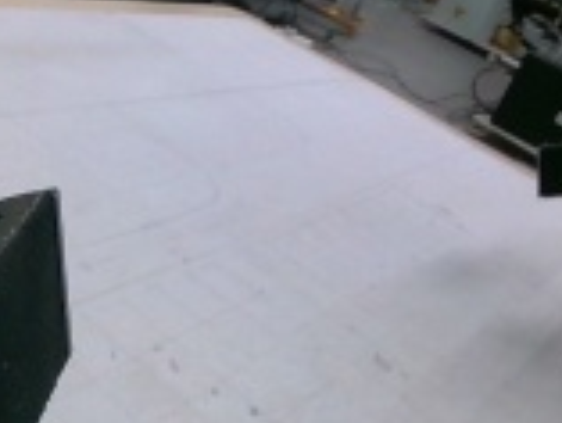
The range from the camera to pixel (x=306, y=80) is sixty-four centimetres.
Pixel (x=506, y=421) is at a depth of thirty-one centimetres.
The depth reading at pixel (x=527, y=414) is thirty-two centimetres.
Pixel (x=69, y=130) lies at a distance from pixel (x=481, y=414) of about twenty-three centimetres.
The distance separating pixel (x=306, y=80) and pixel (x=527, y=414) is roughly thirty-eight centimetres.
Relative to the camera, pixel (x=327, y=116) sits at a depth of fifty-eight centimetres.
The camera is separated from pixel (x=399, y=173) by fifty-three centimetres.
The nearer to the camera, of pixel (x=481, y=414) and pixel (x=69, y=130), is pixel (x=481, y=414).
